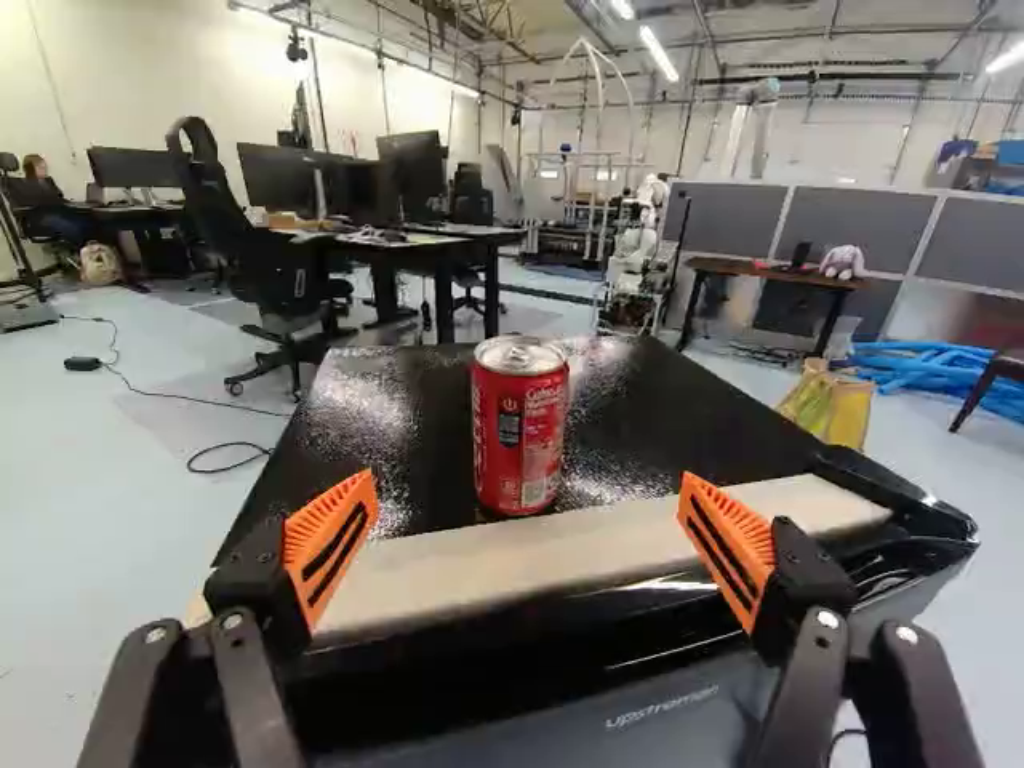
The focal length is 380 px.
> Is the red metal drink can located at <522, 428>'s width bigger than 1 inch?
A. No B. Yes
B
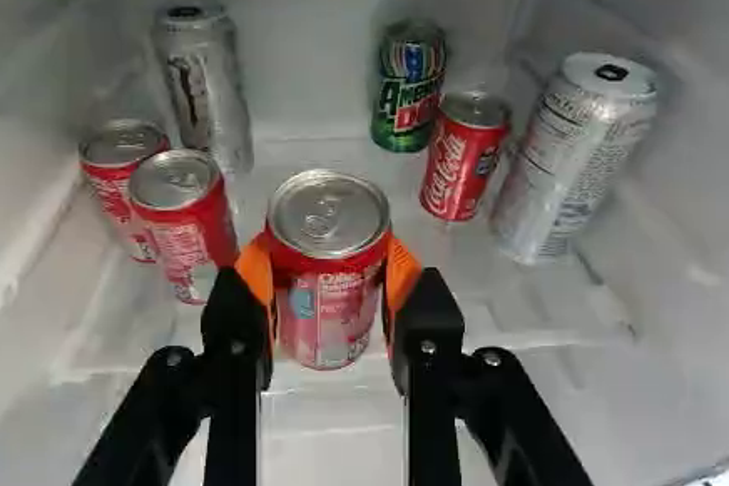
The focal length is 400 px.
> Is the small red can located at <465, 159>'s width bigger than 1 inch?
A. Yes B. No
A
